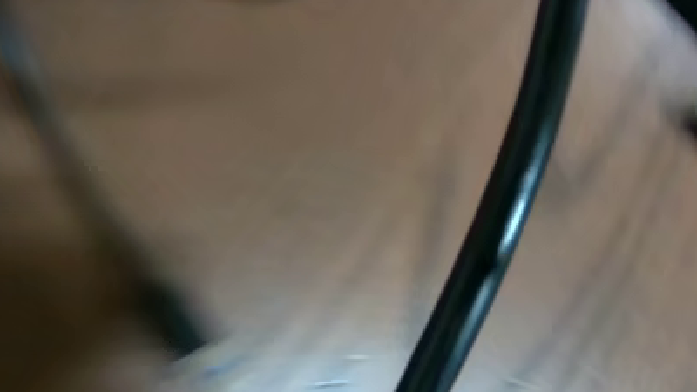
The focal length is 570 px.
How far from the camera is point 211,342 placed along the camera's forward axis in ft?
0.522

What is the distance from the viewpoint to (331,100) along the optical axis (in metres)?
0.189

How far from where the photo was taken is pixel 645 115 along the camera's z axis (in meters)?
0.246

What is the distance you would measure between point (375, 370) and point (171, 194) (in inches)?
3.26

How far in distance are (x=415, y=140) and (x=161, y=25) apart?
0.294 ft

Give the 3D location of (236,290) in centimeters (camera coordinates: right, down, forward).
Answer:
(-3.3, 2.8, 16.5)

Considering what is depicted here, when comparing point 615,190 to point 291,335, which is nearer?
point 291,335

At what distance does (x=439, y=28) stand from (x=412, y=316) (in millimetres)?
105

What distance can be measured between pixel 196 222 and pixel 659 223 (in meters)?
0.189

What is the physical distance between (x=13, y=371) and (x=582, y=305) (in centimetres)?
19.0

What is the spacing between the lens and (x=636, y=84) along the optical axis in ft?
0.810

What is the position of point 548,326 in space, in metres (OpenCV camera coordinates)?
(0.073, 0.048, 0.205)

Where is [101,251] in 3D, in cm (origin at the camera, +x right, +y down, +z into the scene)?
(-6.8, 1.5, 15.3)

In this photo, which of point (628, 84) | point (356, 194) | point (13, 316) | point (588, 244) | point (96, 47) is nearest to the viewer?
point (13, 316)

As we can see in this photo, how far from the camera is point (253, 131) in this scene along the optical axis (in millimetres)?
176

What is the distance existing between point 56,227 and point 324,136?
0.084 m

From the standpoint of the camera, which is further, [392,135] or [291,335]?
[392,135]

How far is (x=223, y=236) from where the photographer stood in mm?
166

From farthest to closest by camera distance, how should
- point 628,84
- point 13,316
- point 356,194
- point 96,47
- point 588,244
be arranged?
point 628,84 > point 588,244 > point 356,194 > point 96,47 > point 13,316

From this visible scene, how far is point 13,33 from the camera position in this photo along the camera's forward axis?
15.5cm

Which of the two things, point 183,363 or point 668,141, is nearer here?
point 183,363

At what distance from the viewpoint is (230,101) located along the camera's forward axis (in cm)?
17.5

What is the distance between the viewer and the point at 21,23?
156 millimetres
